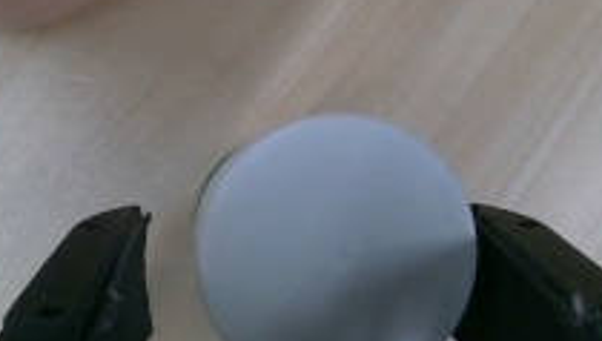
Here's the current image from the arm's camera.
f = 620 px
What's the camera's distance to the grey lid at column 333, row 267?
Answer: 8.6 centimeters.
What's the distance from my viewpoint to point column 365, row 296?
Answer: 8.7 centimeters.
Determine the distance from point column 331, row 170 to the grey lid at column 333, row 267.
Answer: 1.3 centimeters.
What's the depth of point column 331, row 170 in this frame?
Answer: 8.7 centimeters.
